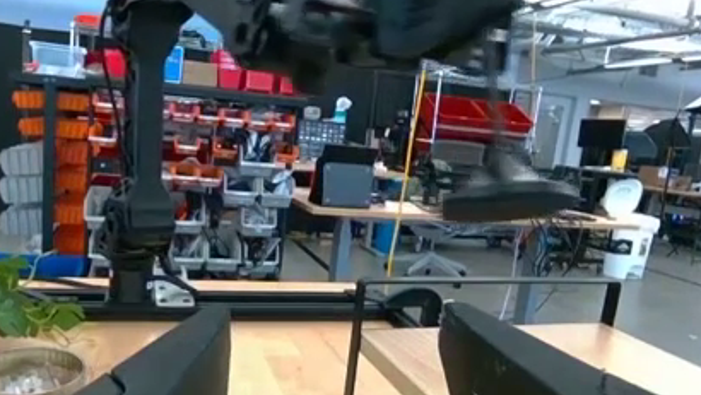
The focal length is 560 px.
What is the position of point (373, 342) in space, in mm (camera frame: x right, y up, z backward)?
(13, -87, -329)

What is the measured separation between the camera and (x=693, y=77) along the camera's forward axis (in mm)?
5404

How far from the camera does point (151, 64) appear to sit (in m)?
0.64

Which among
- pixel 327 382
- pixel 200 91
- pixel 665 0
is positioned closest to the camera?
pixel 327 382

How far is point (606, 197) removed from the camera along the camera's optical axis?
15.687 feet

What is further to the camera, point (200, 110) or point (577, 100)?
point (577, 100)

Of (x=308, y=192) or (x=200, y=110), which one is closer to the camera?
(x=200, y=110)

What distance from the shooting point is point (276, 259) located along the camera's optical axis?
251.2 cm

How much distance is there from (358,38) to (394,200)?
243.5cm

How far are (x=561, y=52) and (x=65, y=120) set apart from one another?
4.05 meters

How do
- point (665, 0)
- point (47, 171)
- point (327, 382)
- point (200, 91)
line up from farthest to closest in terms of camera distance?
point (665, 0) > point (47, 171) > point (200, 91) > point (327, 382)

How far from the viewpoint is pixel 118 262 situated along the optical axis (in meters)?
0.68

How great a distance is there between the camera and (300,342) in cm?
68.9

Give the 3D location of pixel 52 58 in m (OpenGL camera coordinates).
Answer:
(-1.486, 0.693, -2.620)

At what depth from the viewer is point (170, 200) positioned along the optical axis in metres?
0.68

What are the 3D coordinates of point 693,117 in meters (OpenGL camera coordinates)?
(3.051, 0.710, -5.403)

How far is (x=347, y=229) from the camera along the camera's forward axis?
280.3 centimetres

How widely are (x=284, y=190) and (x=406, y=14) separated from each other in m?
2.09

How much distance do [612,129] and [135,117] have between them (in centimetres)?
504.8

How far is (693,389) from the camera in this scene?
323 mm

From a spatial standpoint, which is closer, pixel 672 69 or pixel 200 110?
pixel 200 110

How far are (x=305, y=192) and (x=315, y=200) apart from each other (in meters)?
0.24

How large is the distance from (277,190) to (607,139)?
3.65 meters
